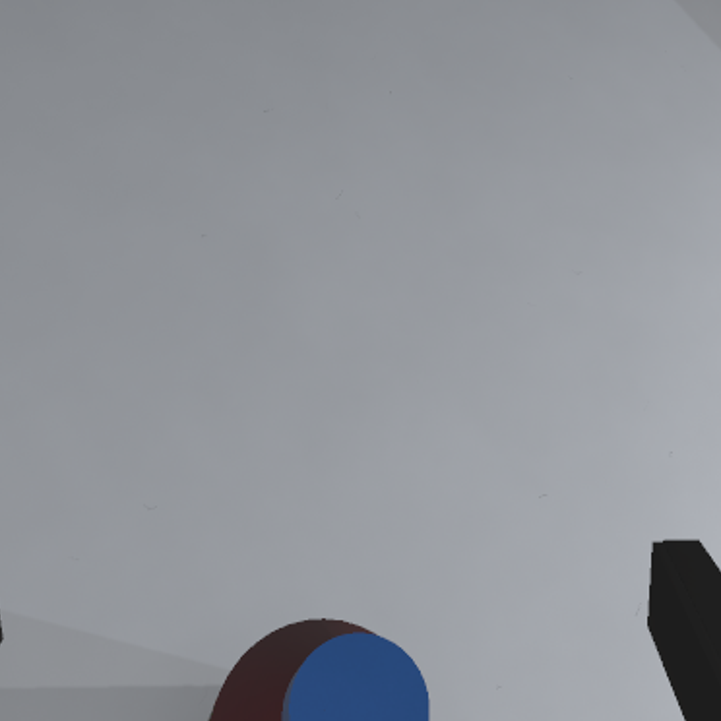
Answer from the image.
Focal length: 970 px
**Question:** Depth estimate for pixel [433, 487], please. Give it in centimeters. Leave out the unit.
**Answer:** 43.1

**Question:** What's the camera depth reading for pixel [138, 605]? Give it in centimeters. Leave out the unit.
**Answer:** 38.9

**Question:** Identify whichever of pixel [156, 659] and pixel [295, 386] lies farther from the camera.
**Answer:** pixel [295, 386]

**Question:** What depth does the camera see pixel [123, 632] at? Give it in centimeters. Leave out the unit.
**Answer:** 38.4

